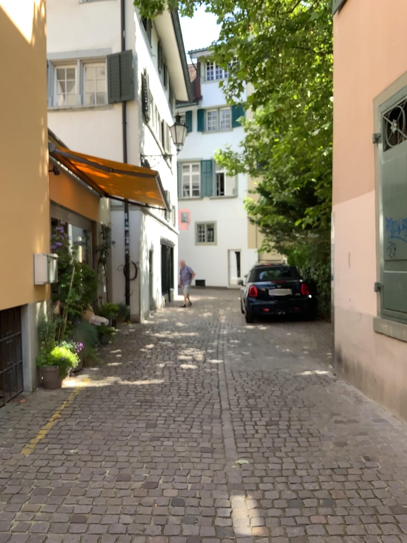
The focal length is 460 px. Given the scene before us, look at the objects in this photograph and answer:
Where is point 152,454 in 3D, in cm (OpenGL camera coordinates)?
(-39, -140, -347)

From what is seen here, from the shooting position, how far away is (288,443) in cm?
365

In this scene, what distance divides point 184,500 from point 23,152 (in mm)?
3863

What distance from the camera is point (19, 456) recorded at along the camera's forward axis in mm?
3391

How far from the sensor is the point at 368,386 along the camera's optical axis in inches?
187

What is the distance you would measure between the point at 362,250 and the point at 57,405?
3.56 metres

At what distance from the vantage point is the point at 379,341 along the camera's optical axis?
4625 mm

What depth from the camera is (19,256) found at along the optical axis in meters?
4.77

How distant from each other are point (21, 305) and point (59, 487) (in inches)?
96.1

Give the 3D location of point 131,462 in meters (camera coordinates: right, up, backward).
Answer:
(-0.53, -1.40, -3.32)

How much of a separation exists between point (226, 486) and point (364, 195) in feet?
10.7

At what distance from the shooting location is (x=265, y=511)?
105 inches

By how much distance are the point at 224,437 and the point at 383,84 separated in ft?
11.5

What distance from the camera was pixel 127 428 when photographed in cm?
400

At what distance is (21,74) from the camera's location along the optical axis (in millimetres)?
4828

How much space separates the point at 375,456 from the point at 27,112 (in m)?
4.74

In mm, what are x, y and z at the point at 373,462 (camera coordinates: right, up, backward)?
(1205, -1374, -3258)

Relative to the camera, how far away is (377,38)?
4.49 meters
